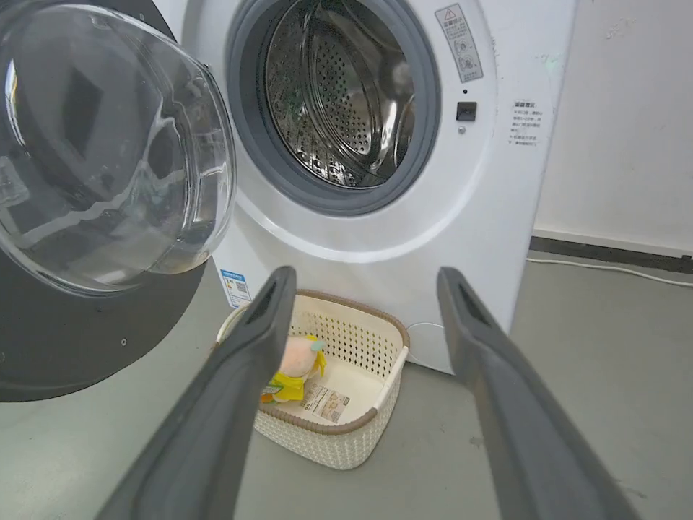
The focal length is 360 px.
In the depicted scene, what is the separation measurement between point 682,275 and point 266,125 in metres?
1.04

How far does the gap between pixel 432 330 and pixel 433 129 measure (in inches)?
12.89

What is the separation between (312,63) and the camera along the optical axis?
28.72 inches

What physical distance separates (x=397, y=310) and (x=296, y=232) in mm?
229

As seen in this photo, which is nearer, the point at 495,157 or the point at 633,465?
the point at 495,157

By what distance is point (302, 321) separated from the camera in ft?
2.35

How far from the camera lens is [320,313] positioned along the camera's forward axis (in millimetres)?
689

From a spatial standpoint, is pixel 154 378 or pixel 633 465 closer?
pixel 633 465

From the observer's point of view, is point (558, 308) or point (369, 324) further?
point (558, 308)

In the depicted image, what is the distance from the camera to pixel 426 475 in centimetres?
53.7

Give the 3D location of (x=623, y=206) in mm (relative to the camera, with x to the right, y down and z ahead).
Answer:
(684, -131, 844)

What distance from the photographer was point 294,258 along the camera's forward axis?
665 millimetres

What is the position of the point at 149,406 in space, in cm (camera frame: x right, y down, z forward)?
(-38.0, 28.3, 69.1)

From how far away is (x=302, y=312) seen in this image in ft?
2.31

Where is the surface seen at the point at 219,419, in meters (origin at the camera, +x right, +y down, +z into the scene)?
(-0.024, 0.030, 0.068)

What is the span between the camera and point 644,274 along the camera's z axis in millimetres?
864

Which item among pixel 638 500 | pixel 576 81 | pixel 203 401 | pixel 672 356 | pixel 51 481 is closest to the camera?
pixel 203 401

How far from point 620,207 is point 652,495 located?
647 mm

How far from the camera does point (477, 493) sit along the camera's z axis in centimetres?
50.8

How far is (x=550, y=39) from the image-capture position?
333 millimetres

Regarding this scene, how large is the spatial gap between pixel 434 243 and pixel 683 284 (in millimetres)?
767

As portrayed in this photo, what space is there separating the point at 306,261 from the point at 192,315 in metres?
0.42

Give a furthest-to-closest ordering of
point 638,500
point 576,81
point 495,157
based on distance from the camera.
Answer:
point 576,81
point 638,500
point 495,157
